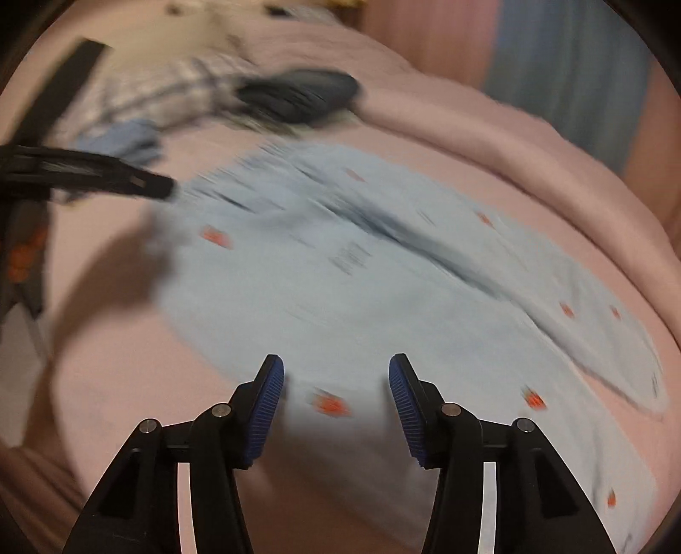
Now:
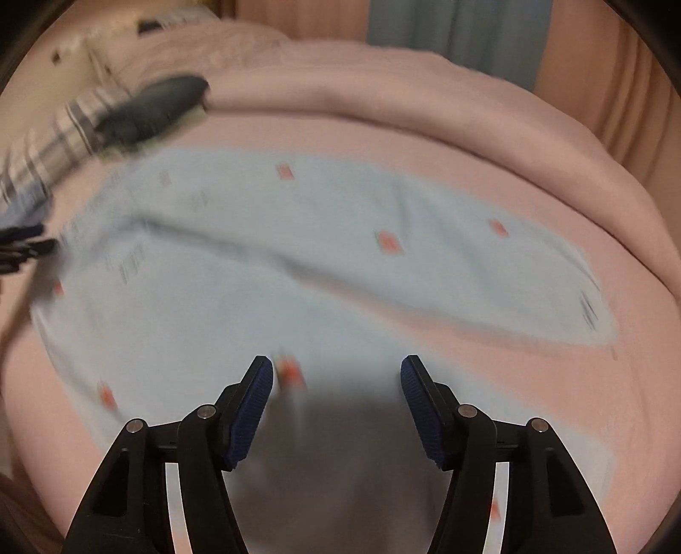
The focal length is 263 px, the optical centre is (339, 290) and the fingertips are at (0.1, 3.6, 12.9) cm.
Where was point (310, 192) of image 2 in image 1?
[512, 248]
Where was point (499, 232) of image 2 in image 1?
[615, 315]
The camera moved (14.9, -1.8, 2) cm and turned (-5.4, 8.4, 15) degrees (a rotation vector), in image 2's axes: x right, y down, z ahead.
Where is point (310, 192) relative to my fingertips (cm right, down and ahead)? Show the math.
In image 1: (512, 248)
Lens distortion: too large to triangulate
Depth ≈ 21.6 cm
Right of the camera ≈ -2.6 cm
Down from the camera ≈ -8.5 cm
Offset = (right, down, depth) - fingertips = (-2.6, -8.5, 21.6) - (0.1, 3.6, 12.9) = (-2.7, -12.1, 8.7) cm
Between the fingers? no
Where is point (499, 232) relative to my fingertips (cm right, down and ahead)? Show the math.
In image 1: (615, 315)
Lens distortion: too large to triangulate
Depth ≈ 19.4 cm
Right of the camera ≈ 13.9 cm
Down from the camera ≈ -5.1 cm
Offset = (right, down, depth) - fingertips = (13.9, -5.1, 19.4) - (0.1, 3.6, 12.9) = (13.8, -8.7, 6.5) cm
Between the fingers? no
